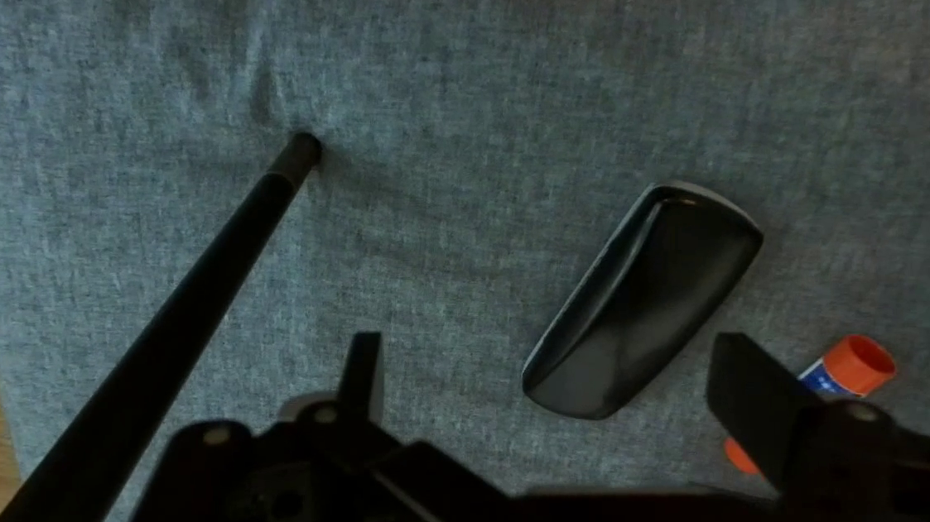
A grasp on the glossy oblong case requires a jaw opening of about 65 mm.
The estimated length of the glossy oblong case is 151 mm.
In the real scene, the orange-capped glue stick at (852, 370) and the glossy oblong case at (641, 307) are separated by 108 mm, point to point.
